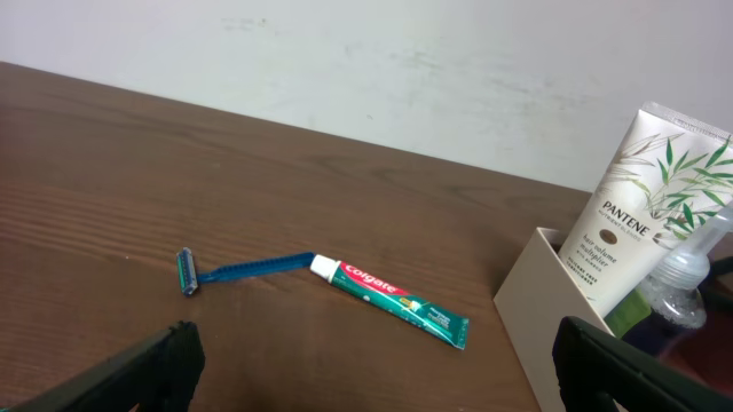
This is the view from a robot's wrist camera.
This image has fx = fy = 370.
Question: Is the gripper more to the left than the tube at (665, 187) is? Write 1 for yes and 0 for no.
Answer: 1

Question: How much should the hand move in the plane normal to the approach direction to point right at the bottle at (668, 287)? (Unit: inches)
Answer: Move 8.2 inches to the right and 3.6 inches down.

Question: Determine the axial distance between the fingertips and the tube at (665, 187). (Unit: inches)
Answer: 5.8 inches along the approach axis.

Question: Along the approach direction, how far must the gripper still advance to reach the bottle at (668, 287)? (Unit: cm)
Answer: 13.5 centimetres along the approach axis.

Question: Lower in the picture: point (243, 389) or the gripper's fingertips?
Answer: In the picture, point (243, 389) appears lower than the gripper's fingertips.

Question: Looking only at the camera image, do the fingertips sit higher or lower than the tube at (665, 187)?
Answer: In the camera image, the fingertips appear lower than the tube at (665, 187).

